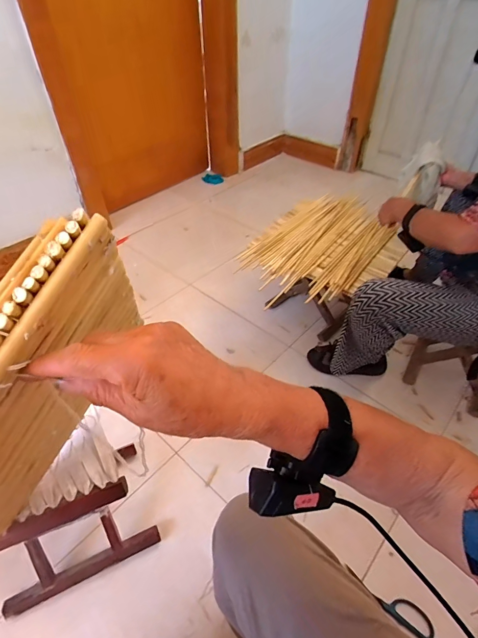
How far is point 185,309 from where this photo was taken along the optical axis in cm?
118.8

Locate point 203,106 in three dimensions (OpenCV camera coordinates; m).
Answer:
(-0.168, -1.020, 1.726)

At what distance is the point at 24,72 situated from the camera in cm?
109.9

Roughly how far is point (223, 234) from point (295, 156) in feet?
2.284

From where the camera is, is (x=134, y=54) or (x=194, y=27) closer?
(x=134, y=54)

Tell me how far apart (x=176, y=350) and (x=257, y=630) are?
37.7 centimetres

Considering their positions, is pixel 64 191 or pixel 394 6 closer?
pixel 64 191

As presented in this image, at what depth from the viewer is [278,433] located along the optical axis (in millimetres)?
249

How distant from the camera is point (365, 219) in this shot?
47.23 inches

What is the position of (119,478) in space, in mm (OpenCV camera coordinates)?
(-198, 264, 593)

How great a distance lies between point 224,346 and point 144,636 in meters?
0.703

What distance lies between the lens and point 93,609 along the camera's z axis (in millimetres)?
686

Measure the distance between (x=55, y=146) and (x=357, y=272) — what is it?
112.1 cm

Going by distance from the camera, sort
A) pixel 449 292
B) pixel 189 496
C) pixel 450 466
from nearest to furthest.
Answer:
pixel 450 466 < pixel 449 292 < pixel 189 496

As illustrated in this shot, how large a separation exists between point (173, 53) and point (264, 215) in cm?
76.1

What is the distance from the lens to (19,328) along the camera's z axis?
202 millimetres

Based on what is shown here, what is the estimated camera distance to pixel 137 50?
4.588 feet

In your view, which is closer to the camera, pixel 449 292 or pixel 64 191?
pixel 449 292

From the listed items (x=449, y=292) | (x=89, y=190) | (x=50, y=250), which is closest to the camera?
(x=50, y=250)

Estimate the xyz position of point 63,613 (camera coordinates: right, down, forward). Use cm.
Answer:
(-33.6, 56.5, 68.9)

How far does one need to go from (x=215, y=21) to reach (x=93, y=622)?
1963 millimetres

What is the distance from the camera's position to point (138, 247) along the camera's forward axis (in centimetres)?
158.2

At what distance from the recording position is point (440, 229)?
74.3 cm
